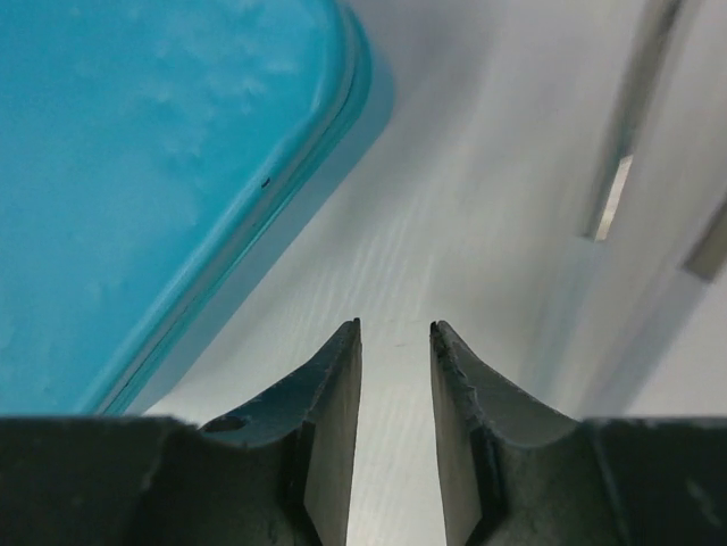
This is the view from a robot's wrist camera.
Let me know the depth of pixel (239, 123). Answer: about 13.2 cm
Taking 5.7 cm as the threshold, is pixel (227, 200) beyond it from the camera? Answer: yes
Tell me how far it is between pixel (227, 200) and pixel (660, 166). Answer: about 14.6 cm
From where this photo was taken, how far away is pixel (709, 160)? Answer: about 16.3 cm
